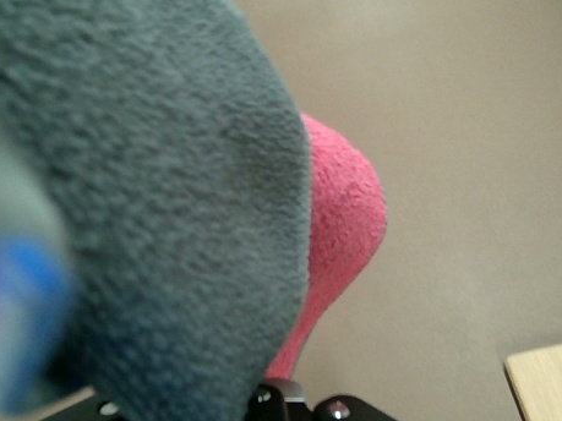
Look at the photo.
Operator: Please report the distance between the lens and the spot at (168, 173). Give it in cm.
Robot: 8.1 centimeters
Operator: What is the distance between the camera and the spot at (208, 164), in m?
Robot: 0.088 meters
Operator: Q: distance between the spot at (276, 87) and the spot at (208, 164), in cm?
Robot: 2.5 centimeters
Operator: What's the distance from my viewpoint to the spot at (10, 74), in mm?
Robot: 67 millimeters
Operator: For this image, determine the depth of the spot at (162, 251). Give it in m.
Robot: 0.081 meters
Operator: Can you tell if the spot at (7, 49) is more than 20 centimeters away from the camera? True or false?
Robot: false
